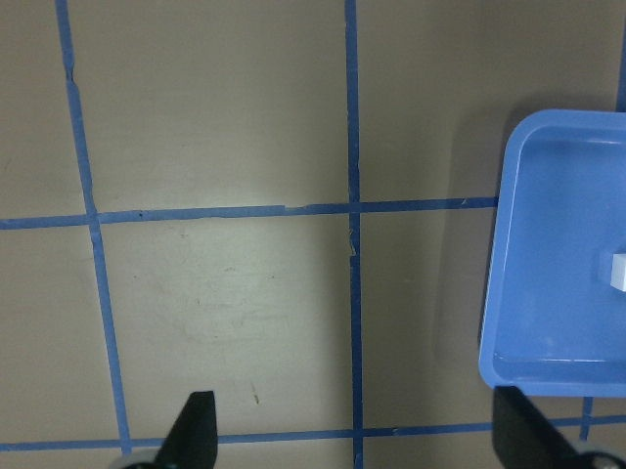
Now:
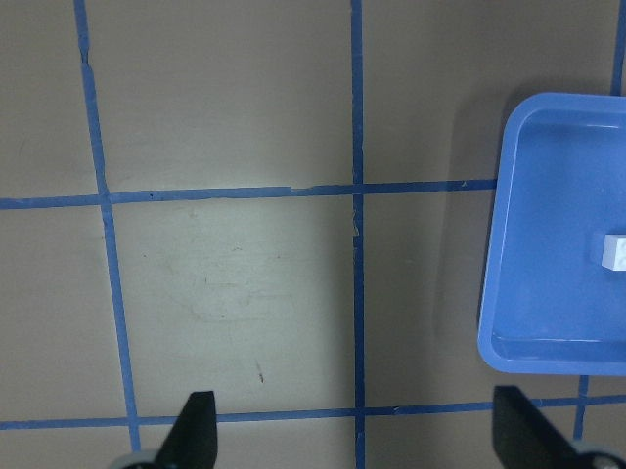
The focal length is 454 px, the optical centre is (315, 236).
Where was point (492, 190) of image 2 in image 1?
[493, 208]
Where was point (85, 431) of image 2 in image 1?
[77, 453]
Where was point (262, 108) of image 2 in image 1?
[254, 125]
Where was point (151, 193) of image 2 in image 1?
[140, 213]
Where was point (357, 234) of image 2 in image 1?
[354, 253]
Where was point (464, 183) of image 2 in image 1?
[463, 201]
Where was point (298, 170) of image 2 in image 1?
[292, 188]
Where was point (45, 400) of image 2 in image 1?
[36, 422]
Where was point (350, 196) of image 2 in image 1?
[346, 215]
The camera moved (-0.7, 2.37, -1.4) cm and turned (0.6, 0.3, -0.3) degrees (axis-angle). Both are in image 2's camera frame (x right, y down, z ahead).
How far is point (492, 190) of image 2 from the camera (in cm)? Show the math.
In image 1: (493, 208)
Lens distortion: small
Corrected for the turn = (493, 208) rotated by (-0.6, -0.3, 0.3) degrees = (490, 214)
Shift in y = 214 − 190 = 24 px
Pixels from centre = 214 − 236 = -22 px
Depth = (focal length × move down − pixels from centre × move ahead) ÷ shift = (454 × 2.37 − (-22) × (-1.4)) ÷ 24 = (1075.98 − 30.8) ÷ 24 = 1045.18 ÷ 24 = 43.5 cm
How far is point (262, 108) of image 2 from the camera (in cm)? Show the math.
In image 1: (254, 125)
Lens distortion: small
Corrected for the turn = (254, 125) rotated by (-0.6, -0.3, 0.3) degrees = (252, 130)
Shift in y = 130 − 108 = 22 px
Pixels from centre = 130 − 236 = -106 px
Depth = (focal length × move down − pixels from centre × move ahead) ÷ shift = (454 × 2.37 − (-106) × (-1.4)) ÷ 22 = (1075.98 − 148.4) ÷ 22 = 927.58 ÷ 22 = 42.2 cm
